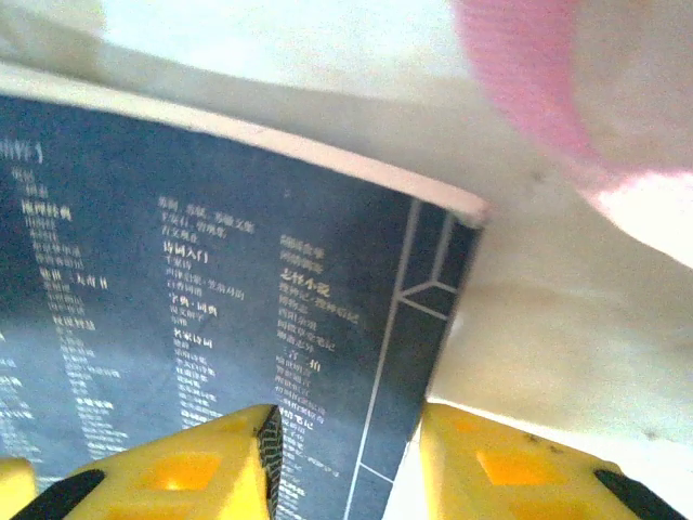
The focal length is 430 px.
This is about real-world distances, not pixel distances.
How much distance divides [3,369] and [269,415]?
0.294 feet

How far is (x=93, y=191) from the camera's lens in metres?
0.089

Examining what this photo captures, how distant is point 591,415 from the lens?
0.088 metres

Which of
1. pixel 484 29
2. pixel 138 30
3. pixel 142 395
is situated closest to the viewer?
pixel 484 29

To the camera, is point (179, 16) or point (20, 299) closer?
point (179, 16)

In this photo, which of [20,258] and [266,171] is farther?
[20,258]

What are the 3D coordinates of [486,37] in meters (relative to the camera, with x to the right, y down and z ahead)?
(0.021, -0.035, 0.065)

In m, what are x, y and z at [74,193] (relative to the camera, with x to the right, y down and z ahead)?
(-0.058, -0.015, 0.090)

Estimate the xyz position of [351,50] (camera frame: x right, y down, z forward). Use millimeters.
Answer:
(1, -37, 73)

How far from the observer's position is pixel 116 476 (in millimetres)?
63

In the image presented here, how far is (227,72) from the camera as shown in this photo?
0.083 m

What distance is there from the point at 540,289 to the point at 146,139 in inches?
3.16

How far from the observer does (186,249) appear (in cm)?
9.0

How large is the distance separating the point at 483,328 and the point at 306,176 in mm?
48

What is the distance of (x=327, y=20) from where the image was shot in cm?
7.2

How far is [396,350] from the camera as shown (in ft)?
0.271

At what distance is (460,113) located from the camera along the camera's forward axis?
7.1 cm

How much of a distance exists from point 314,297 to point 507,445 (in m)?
0.043

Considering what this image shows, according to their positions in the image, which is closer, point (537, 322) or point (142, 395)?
point (537, 322)

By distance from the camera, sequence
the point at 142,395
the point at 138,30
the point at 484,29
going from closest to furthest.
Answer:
the point at 484,29, the point at 138,30, the point at 142,395

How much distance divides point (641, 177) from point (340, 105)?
0.051 metres

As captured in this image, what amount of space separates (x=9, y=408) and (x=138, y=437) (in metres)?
0.038

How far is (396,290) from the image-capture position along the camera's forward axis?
77mm
